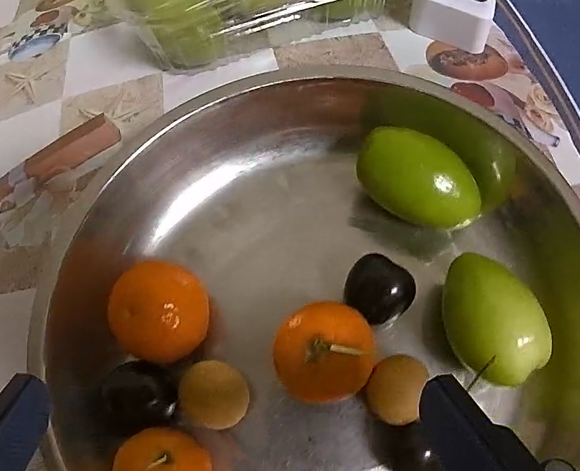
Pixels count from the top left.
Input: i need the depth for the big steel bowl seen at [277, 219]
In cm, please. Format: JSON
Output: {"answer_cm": 19.8}
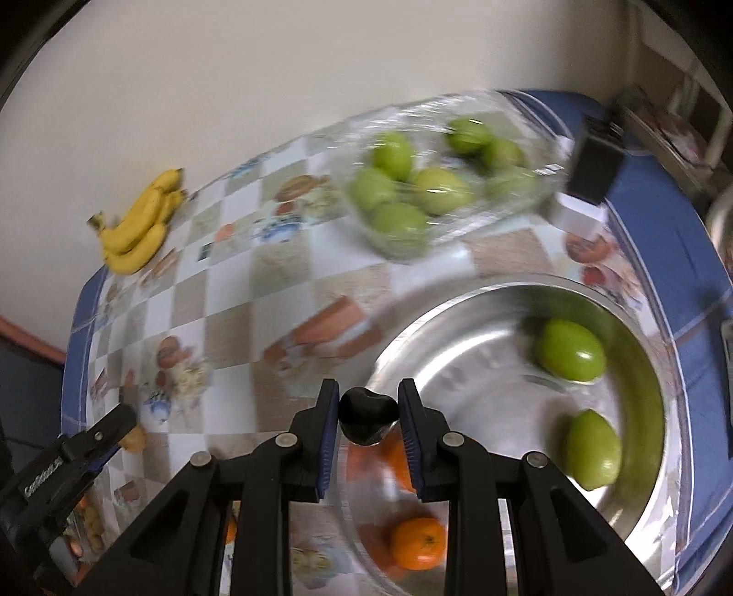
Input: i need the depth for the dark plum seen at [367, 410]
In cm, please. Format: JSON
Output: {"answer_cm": 11.5}
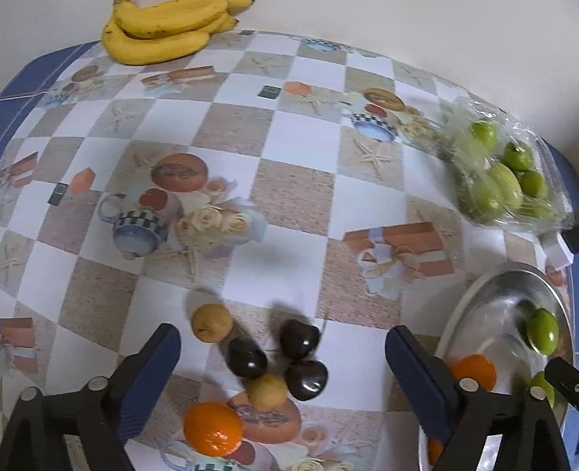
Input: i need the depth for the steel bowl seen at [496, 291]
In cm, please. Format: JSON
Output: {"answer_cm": 19.4}
